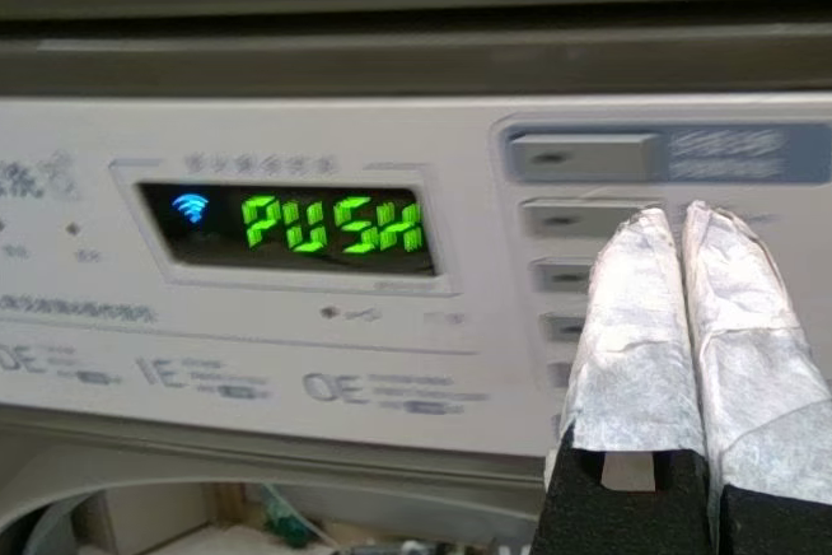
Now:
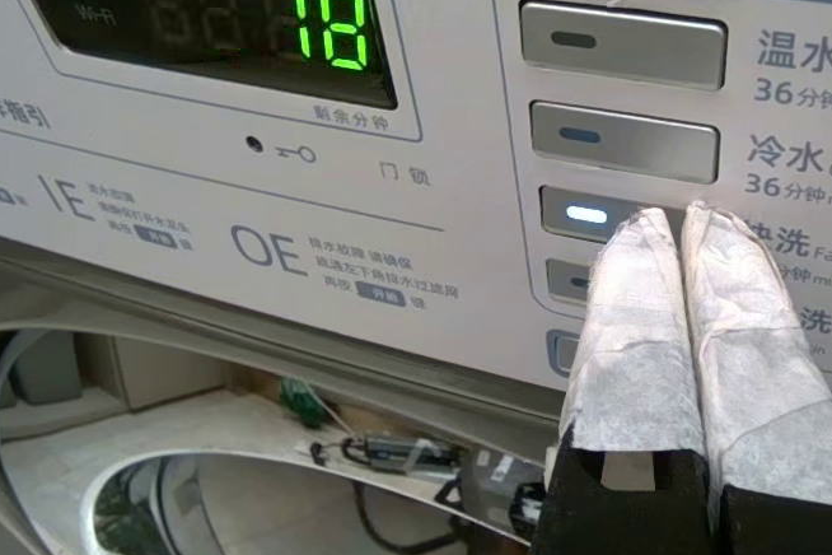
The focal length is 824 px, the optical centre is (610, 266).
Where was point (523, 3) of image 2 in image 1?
[524, 203]
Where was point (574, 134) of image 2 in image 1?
[564, 278]
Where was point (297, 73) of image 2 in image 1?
[363, 260]
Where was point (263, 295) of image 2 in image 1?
[331, 424]
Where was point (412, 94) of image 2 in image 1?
[451, 266]
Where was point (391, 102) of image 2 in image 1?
[434, 272]
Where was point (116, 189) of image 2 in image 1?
[206, 360]
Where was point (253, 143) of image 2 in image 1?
[327, 312]
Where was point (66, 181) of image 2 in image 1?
[162, 360]
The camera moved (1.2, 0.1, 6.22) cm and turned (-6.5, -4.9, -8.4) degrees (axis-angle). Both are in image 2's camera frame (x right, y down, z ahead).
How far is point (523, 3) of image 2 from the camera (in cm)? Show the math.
In image 1: (524, 203)
Lens distortion: small
Without the rotation = (524, 203) rotated by (6.5, 4.9, 8.4) degrees = (611, 102)
Disparity in y = 102 - 3 = 99 px
Pixels from centre = 102 - 266 = -164 px
Depth = (focal length × move down - pixels from centre × move ahead) / disparity = (824 × 0.1 - (-164) × 6.22) / 99 = (82.4 - (-1020.08)) / 99 = 1102.48 / 99 = 11.1 cm
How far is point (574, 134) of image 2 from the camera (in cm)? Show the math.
In image 1: (564, 278)
Lens distortion: small
Without the rotation = (564, 278) rotated by (6.5, 4.9, 8.4) degrees = (640, 183)
Disparity in x = 640 - 574 = 66 px
Pixels from centre = 640 - 610 = 30 px
Depth = (focal length × move right - pixels from centre × move ahead) / disparity = (824 × 1.2 - 30 × 6.22) / 66 = (988.8 - 186.6) / 66 = 802.2 / 66 = 12.2 cm
